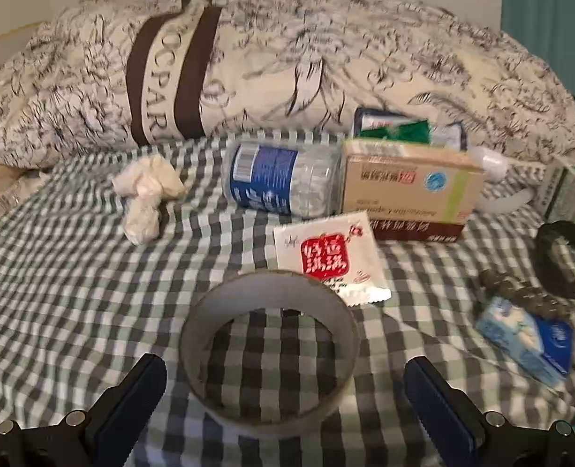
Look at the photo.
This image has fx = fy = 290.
The spot at pixel (506, 167) is at a depth of 276 mm.
Between the spot at pixel (84, 113) and the spot at pixel (368, 358), the one that comes first in depth is the spot at pixel (368, 358).
As for the spot at pixel (284, 445) and the spot at pixel (457, 229), the farther away is the spot at pixel (457, 229).
Between the spot at pixel (123, 81) and the spot at pixel (344, 335), the greater distance from the camera belongs to the spot at pixel (123, 81).
The actual distance between the spot at pixel (84, 113) and the spot at pixel (344, 335) is close to 459 mm.
In the real scene, the spot at pixel (368, 358) and the spot at pixel (457, 229) are separated by 133 mm, point to point.
